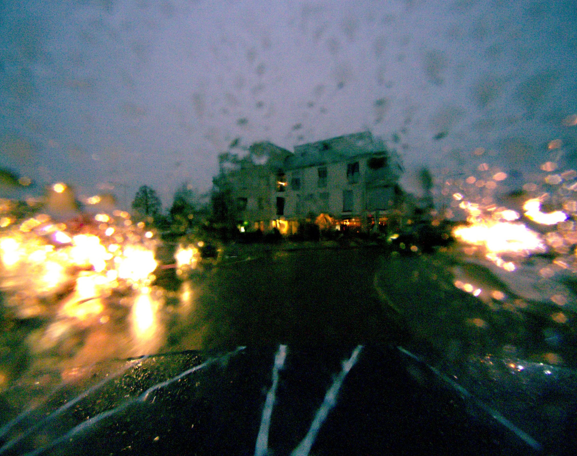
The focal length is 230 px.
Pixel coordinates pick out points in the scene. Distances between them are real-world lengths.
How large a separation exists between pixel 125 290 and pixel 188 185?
2784 cm

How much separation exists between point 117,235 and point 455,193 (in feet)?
171

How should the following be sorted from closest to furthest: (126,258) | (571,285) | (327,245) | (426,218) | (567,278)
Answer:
1. (571,285)
2. (567,278)
3. (126,258)
4. (327,245)
5. (426,218)

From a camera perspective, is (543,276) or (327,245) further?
(327,245)

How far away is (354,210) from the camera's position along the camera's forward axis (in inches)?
1024

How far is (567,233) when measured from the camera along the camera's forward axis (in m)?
8.44

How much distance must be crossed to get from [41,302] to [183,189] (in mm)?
29874

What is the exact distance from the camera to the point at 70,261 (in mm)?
11358

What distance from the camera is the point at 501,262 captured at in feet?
23.4

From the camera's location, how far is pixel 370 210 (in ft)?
70.0

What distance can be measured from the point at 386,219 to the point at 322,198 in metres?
7.79

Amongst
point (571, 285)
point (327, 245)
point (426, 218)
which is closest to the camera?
point (571, 285)

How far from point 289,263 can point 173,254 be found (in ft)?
17.1

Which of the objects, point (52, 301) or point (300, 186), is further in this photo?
point (300, 186)

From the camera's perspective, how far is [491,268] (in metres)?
7.04

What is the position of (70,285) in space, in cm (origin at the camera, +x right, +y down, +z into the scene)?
(-688, 181, 699)

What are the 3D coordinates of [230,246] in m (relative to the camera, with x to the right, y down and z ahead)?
(-5.85, 1.78, 22.58)

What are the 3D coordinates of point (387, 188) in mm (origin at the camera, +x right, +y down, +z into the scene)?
(10299, -4145, 23981)

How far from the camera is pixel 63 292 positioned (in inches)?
243

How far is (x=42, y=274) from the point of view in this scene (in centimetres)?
962

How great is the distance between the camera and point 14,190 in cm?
1533

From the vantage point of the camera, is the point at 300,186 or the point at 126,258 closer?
the point at 126,258

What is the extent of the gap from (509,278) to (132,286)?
10.4 metres
